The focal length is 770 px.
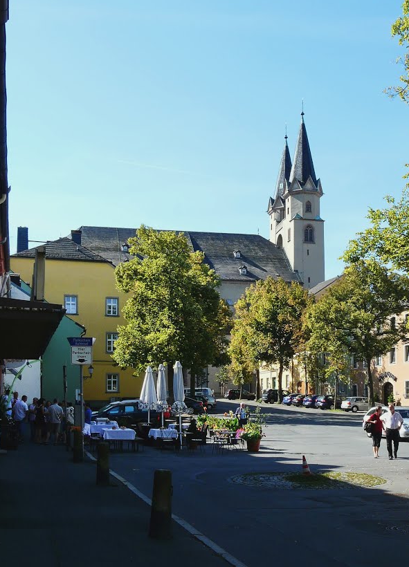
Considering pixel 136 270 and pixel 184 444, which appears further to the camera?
pixel 136 270

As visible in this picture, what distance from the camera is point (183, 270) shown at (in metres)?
53.5

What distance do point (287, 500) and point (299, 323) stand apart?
2438 inches

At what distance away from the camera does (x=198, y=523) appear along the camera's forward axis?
1184 cm

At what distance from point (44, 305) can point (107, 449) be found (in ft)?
17.6

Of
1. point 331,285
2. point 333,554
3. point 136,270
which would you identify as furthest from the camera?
point 331,285

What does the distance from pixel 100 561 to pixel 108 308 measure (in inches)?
2033

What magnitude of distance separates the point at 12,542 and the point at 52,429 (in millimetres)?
20559

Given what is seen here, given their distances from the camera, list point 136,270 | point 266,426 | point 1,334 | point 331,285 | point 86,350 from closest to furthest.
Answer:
point 1,334, point 86,350, point 266,426, point 136,270, point 331,285

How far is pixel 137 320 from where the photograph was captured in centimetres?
5271

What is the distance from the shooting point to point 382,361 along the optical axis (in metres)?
72.6

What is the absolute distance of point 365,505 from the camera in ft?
45.4

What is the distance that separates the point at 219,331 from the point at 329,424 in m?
20.6

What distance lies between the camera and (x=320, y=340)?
63.3 metres

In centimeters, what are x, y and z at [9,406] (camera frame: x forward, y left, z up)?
(3524, 891, -564)

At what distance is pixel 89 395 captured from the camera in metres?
58.7

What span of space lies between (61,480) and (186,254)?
38.5 m

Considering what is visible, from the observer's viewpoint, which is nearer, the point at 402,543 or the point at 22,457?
the point at 402,543

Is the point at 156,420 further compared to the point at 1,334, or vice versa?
the point at 156,420

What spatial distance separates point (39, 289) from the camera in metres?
16.4

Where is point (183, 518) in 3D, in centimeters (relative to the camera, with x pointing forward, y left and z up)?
(1230, 34, -375)

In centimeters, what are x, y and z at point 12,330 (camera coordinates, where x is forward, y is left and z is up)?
(1410, 352, -85)

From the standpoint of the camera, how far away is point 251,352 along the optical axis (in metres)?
76.5
